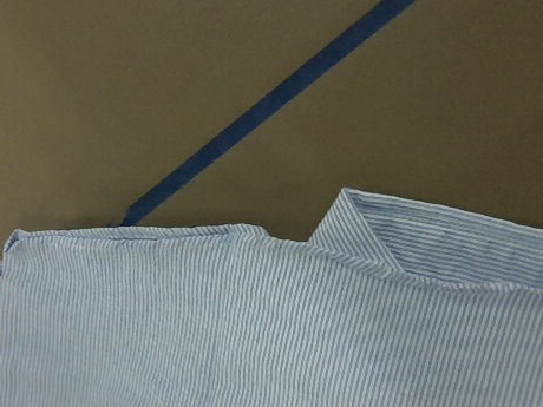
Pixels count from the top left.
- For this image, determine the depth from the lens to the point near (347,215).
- 26.1 centimetres.
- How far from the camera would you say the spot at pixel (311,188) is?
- 27.3 centimetres.
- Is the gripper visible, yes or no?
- No
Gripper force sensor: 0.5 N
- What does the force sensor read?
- 0.5 N
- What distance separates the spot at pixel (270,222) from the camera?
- 28.1 centimetres.
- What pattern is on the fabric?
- The fabric has thin blue and white stripes.
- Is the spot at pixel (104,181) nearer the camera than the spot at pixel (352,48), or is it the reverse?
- The spot at pixel (352,48).
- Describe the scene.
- A piece of light-coloured cloth lies across the lower part of the view, with part of its upper edge folded over. Behind it is a plain brownish surface crossed diagonally by a dark blue strip.
